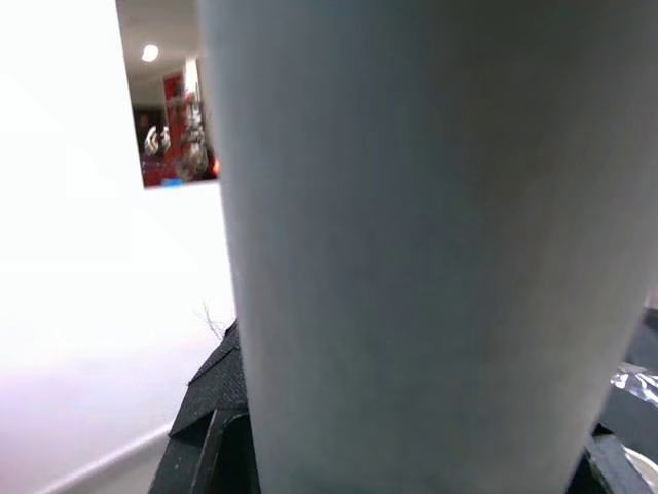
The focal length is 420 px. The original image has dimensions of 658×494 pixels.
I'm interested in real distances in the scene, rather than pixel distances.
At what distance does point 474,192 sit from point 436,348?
0.019 metres

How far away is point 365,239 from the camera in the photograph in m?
0.048

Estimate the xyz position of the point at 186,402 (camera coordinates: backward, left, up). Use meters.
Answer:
(-0.073, 0.025, -0.028)

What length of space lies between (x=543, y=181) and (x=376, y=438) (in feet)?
0.124

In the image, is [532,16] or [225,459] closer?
[532,16]

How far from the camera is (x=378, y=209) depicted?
0.047 metres

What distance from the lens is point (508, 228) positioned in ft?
0.151

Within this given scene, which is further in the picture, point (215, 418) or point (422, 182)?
point (215, 418)

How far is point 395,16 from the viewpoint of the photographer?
41 mm

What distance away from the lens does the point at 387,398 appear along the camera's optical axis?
5.3 cm

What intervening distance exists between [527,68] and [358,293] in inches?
1.17

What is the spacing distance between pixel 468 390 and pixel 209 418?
0.134ft

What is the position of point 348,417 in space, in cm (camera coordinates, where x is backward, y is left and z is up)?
(-5.5, -0.2, -2.3)

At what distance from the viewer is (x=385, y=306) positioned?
1.94 inches

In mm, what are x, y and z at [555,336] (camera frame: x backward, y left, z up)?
(-50, -27, -11)

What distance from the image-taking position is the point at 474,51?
4.1 centimetres

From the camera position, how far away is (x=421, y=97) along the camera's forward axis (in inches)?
1.69

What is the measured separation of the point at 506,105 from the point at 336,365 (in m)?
0.036

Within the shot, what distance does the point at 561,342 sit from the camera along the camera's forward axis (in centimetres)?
5.0

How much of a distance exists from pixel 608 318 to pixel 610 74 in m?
0.028
